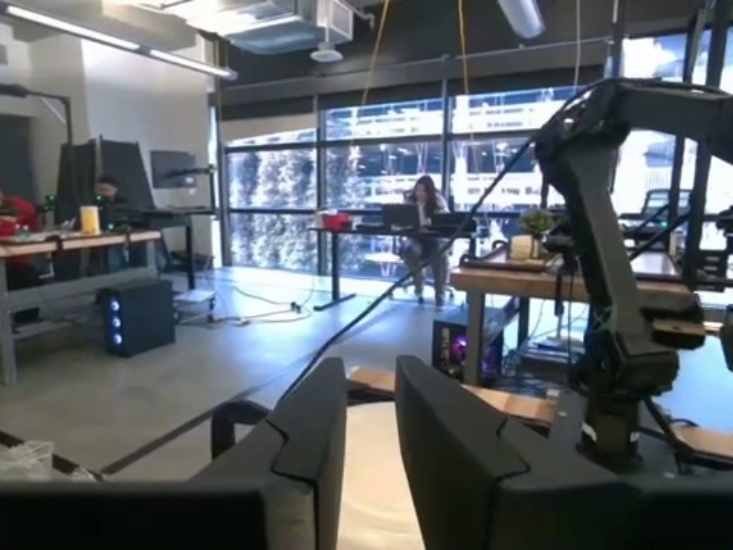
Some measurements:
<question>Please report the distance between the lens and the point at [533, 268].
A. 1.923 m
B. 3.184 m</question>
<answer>A. 1.923 m</answer>
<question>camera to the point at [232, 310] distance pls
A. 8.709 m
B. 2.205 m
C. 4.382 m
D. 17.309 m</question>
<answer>C. 4.382 m</answer>
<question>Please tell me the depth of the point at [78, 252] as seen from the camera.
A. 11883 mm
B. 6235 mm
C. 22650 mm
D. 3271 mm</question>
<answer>D. 3271 mm</answer>
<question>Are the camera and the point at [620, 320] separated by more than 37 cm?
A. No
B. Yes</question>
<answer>B. Yes</answer>
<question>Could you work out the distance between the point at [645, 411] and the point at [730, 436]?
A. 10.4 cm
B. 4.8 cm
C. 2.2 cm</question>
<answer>A. 10.4 cm</answer>
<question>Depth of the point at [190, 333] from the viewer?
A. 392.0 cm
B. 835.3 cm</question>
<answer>A. 392.0 cm</answer>
